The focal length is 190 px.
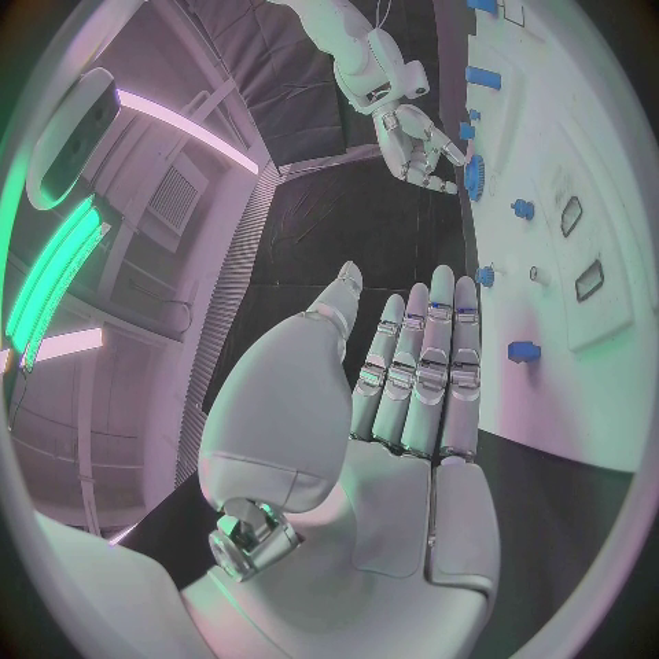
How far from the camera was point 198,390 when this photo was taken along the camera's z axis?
3.959 ft

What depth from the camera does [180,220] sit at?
4.711 ft

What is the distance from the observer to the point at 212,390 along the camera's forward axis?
103.0 cm

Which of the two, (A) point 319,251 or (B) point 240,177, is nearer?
(A) point 319,251

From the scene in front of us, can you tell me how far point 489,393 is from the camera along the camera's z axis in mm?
166

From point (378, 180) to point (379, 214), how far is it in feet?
0.728

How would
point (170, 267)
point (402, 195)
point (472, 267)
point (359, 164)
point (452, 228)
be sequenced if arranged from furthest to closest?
point (170, 267) → point (359, 164) → point (402, 195) → point (452, 228) → point (472, 267)

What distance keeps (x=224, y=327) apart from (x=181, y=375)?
0.633 meters

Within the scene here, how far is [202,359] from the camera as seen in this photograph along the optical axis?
1278mm

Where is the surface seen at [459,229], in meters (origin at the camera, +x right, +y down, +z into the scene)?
(0.510, -0.330, 0.598)

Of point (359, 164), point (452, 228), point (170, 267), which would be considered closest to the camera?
point (452, 228)

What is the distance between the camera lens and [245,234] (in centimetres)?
142.2

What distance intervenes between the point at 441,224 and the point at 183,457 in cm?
216.2

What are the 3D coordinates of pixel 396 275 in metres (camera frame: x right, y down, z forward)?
(0.255, -0.184, 0.704)

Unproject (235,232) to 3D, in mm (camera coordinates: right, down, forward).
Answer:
(-932, -767, 1542)

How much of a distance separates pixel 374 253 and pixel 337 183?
53.6 cm

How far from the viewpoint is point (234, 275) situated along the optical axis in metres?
1.323

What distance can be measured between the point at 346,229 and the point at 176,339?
1669 millimetres

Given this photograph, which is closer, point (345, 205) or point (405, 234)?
point (405, 234)

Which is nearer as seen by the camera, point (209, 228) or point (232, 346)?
point (232, 346)

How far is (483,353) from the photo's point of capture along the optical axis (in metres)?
0.191

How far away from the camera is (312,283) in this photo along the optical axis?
2.971 ft

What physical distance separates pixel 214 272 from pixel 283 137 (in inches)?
43.82
